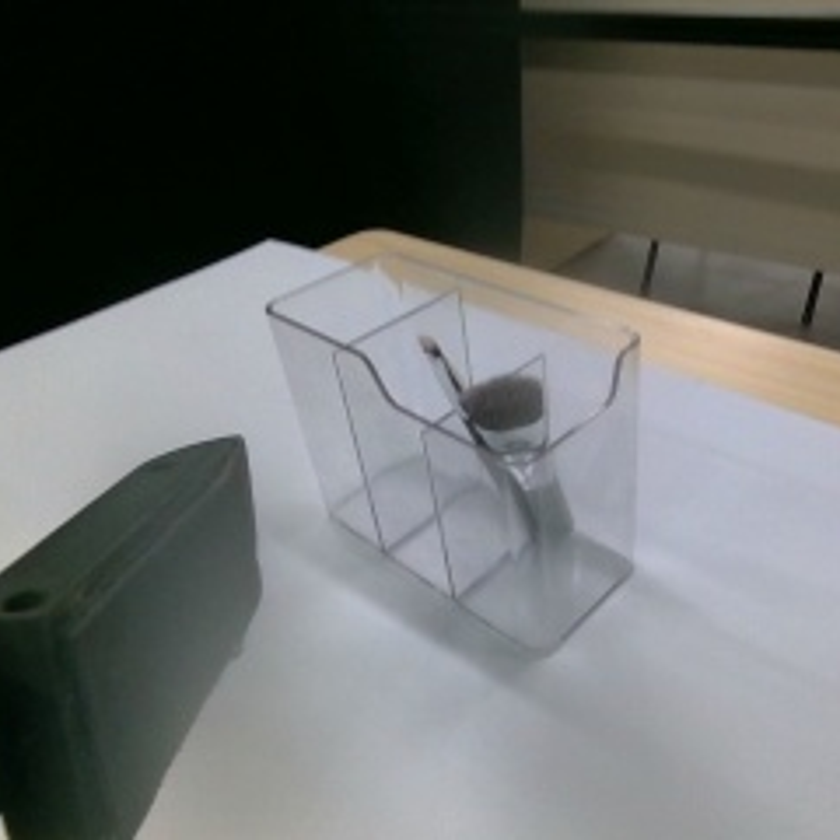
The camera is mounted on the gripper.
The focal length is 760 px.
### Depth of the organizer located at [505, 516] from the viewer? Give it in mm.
229 mm, roughly.

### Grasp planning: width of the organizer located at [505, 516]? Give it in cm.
Close to 13.4 cm.

